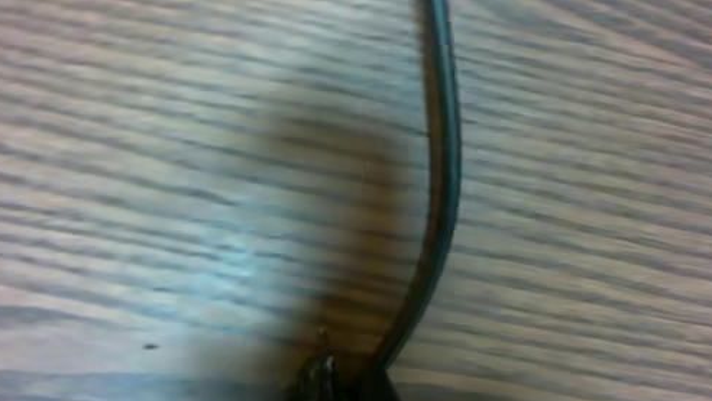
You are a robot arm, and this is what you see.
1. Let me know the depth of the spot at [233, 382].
Roughly 9.9 cm
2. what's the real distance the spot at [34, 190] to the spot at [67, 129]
Roughly 1.4 cm
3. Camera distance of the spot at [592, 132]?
Roughly 10.0 cm
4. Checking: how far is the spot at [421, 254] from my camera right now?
Roughly 10.0 cm
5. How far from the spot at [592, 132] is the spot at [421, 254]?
Roughly 4.5 cm
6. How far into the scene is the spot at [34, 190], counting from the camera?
Roughly 9.7 cm
